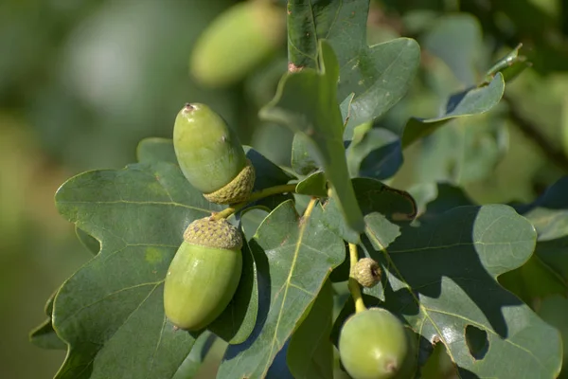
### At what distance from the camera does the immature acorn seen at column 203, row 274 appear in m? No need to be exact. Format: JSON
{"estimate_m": 0.27}

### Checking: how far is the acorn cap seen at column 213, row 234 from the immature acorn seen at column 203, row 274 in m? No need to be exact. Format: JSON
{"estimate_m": 0.01}

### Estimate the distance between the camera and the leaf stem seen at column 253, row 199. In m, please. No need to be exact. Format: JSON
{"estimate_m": 0.30}

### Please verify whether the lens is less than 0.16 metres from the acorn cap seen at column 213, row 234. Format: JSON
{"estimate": false}

